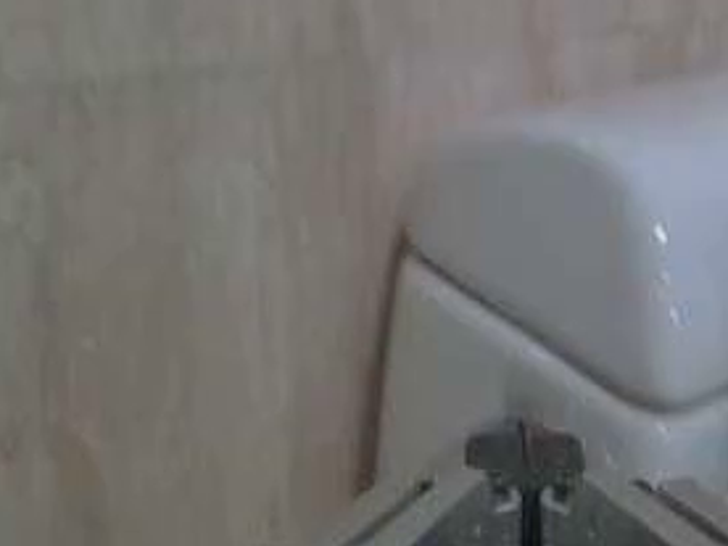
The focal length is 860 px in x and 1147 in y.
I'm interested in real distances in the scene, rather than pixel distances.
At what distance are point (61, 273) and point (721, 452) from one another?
243 millimetres

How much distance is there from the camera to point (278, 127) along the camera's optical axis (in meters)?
0.371

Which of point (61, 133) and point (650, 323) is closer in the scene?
point (650, 323)

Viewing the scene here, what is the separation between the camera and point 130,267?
0.348 meters

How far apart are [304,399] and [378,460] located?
0.140 ft

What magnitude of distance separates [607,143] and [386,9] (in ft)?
0.429

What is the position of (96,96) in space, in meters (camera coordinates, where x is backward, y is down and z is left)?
(-0.327, -0.049, 0.097)

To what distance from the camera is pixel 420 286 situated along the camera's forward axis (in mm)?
379

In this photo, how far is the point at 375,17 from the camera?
0.387 metres

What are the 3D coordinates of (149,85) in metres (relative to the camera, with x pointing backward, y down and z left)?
(-0.337, -0.054, 0.080)

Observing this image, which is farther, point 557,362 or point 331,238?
point 331,238

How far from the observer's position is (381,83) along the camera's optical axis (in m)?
0.395

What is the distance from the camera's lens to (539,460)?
166 mm

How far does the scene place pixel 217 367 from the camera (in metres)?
0.375

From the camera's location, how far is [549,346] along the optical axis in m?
0.315

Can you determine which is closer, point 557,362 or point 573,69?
point 557,362

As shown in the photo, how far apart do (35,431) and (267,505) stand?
105 mm

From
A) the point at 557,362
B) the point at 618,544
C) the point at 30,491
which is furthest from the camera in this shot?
the point at 30,491

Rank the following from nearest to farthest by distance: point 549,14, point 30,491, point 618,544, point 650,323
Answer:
point 618,544
point 650,323
point 30,491
point 549,14

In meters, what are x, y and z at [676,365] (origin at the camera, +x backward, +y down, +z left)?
(-0.274, 0.023, -0.104)

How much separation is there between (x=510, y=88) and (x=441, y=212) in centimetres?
9.7

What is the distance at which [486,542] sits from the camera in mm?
150

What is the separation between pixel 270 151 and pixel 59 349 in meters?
0.099
